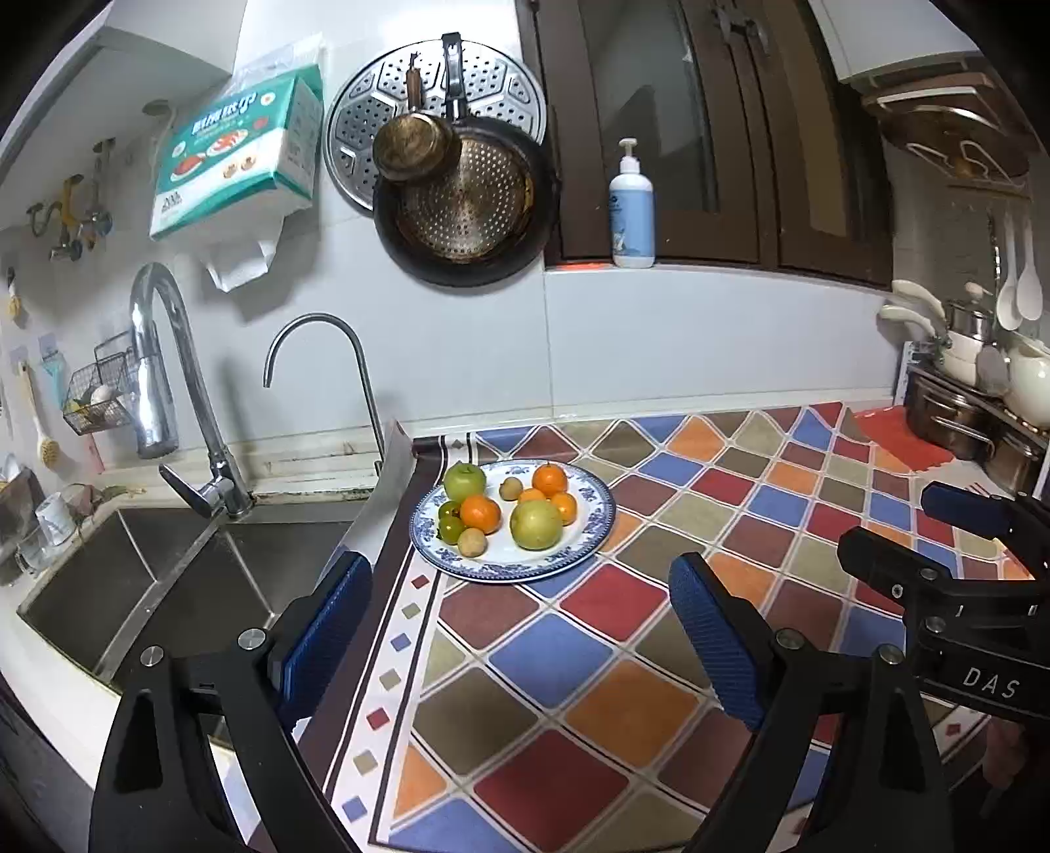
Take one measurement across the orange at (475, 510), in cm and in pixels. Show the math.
Real span ≈ 4.1 cm
Edge pixels: (461, 505), (499, 520)
Span in the image = √((499 - 461)² + (520 - 505)²) = 41 px
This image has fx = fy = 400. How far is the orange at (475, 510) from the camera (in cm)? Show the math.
Distance = focal length × real span / span in the image = 400 × 4.1 / 41 = 40.0 cm
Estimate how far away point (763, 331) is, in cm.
51.8
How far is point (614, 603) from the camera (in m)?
0.311
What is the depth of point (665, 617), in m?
0.289
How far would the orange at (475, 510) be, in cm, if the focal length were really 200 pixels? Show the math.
Distance = focal length × real span / span in the image = 200 × 4.1 / 41 = 20.0 cm
